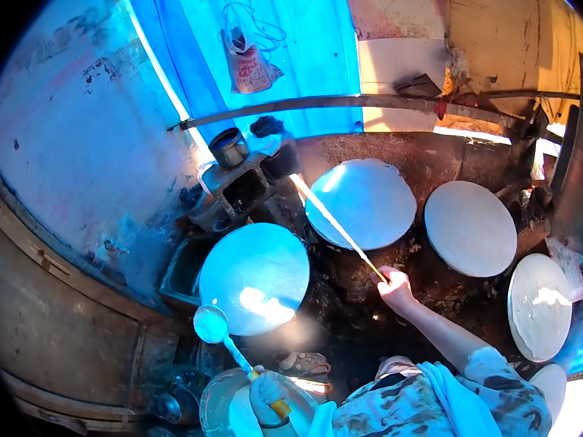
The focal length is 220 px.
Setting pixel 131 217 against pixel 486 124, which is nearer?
pixel 486 124

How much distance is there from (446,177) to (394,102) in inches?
19.59

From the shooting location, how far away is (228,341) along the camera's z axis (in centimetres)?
44.9

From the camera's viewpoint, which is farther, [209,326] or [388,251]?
[388,251]

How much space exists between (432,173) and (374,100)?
495mm

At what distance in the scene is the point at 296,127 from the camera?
3.329 feet

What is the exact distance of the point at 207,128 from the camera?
1111 millimetres

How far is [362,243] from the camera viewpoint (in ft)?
2.100

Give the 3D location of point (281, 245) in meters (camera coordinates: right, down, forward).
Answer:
(-0.030, 0.085, 0.692)

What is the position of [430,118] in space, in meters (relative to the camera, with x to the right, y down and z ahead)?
(0.551, -0.413, 0.707)

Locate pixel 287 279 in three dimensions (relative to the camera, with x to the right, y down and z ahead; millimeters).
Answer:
(-12, 174, 623)

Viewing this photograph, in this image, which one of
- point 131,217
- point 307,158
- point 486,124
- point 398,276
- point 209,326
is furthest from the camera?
point 307,158

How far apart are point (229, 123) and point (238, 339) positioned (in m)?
1.047

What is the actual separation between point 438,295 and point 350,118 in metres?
0.833

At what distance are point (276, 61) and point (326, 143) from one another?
454mm

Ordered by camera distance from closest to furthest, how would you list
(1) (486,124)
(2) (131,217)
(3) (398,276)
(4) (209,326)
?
(3) (398,276) < (4) (209,326) < (1) (486,124) < (2) (131,217)

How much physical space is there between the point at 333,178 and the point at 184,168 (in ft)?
2.853

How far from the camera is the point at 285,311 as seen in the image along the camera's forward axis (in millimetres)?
570

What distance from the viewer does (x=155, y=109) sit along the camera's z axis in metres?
0.903

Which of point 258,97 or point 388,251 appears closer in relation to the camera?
point 388,251

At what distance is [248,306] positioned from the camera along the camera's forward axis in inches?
23.61

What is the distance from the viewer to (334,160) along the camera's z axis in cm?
108.3

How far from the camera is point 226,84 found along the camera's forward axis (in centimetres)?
84.3
